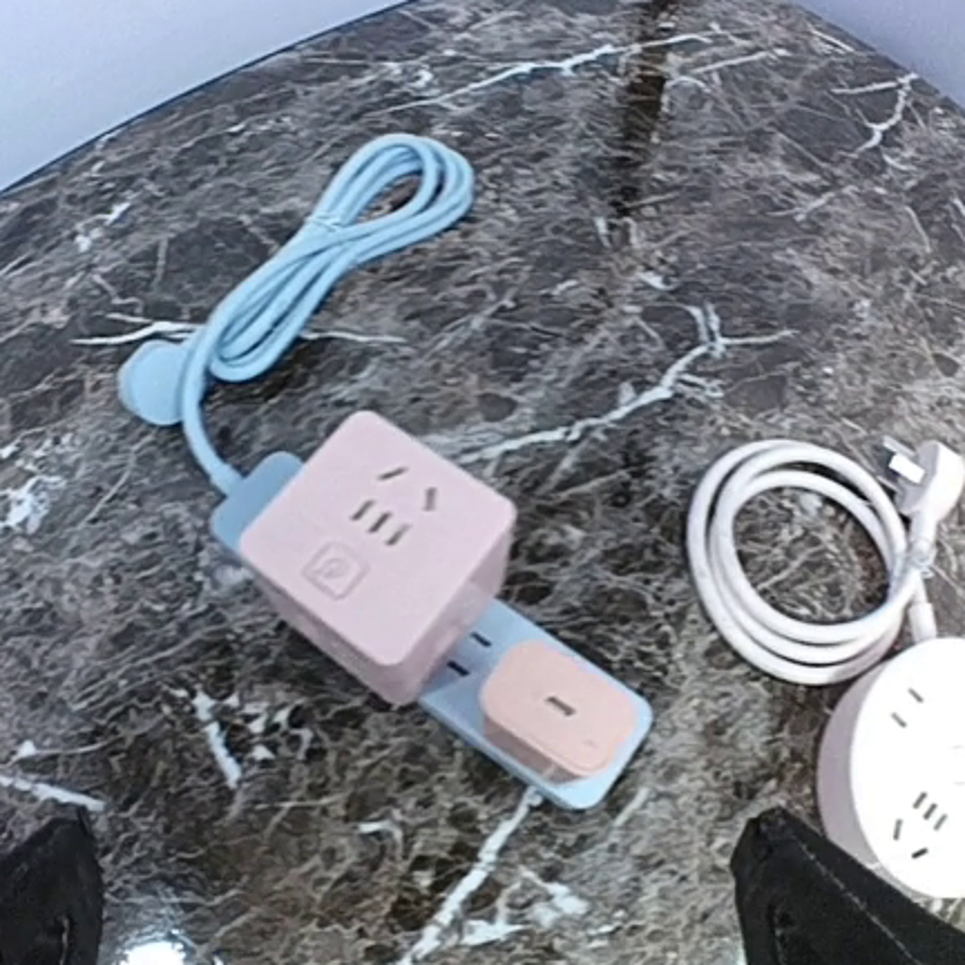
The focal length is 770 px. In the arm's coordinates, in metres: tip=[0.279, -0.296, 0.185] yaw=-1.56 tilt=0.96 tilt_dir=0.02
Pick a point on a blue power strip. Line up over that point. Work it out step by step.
Blue power strip: at (452, 695)
Where the gripper would land: (435, 876)
Offset right in the image ≈ 0.007 m
Offset up in the image ≈ 0.061 m
Image right, in the arm's axes = (cos(yaw), sin(yaw)) = (cos(-1.56), sin(-1.56)) = (0.011, -1.000)
Image up, in the arm's axes = (-sin(yaw), cos(yaw)) = (1.000, 0.011)
Move = offset right * image right + offset up * image up = 0.007 * (0.011, -1.000) + 0.061 * (1.000, 0.011) = (0.061, -0.006) m
New position = tip + move = (0.279, -0.296) + (0.061, -0.006) = (0.340, -0.302) m
Distance to move = sqrt(0.061^2 + (-0.006)^2) = 0.061 m
Already lined up (within 0.02 m)? 0.061 >= 0.02, so no
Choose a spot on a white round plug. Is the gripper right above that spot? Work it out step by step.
White round plug: at (937, 744)
Where the gripper would land: (435, 876)
Offset right in the image ≈ 0.184 m
Offset up in the image ≈ 0.024 m
Image right, in the arm's axes = (cos(yaw), sin(yaw)) = (cos(-1.56), sin(-1.56)) = (0.011, -1.000)
Image up, in the arm's axes = (-sin(yaw), cos(yaw)) = (1.000, 0.011)
Move = offset right * image right + offset up * image up = 0.184 * (0.011, -1.000) + 0.024 * (1.000, 0.011) = (0.026, -0.184) m
New position = tip + move = (0.279, -0.296) + (0.026, -0.184) = (0.305, -0.480) m
Distance to move = sqrt(0.026^2 + (-0.184)^2) = 0.186 m
Lined up (within 0.02 m)? 0.186 >= 0.02, so no
